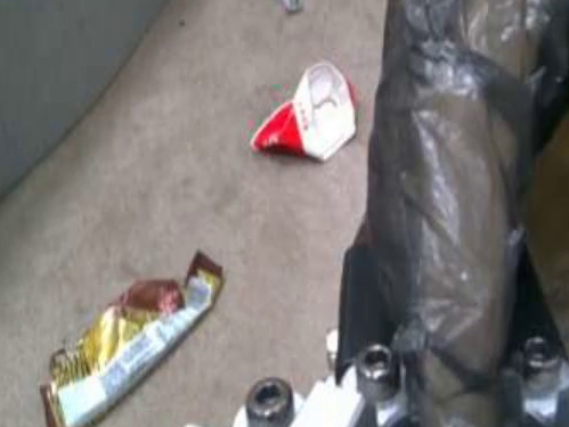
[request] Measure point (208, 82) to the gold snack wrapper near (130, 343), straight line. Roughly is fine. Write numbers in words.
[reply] Thirty-eight centimetres.
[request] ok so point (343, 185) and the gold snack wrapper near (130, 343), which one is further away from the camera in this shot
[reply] Point (343, 185).
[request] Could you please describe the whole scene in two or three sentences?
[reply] Pieces of litter lie on a greyish-beige floor, including a gold, brown and white wrapper and a crumpled red and white item. On the right, part of the robot or gripper is covered in dark, translucent plastic, with metal bolts visible near the bottom. A grey surface curves along the upper left.
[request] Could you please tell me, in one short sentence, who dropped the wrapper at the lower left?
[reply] I'm sorry, but I can't tell who dropped it from the photo.
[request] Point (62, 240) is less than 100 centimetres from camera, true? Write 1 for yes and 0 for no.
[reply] 1
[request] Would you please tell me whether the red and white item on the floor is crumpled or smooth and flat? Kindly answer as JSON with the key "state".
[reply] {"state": "crumpled"}
